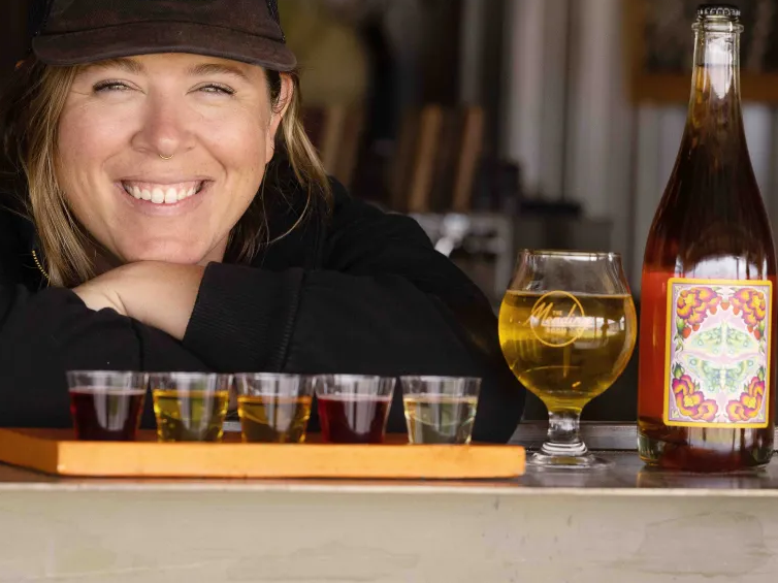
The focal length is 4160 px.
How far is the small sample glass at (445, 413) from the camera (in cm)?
267.4
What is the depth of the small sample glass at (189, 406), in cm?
265.1
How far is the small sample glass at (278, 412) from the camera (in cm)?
265.5
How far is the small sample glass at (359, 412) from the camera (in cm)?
267.0
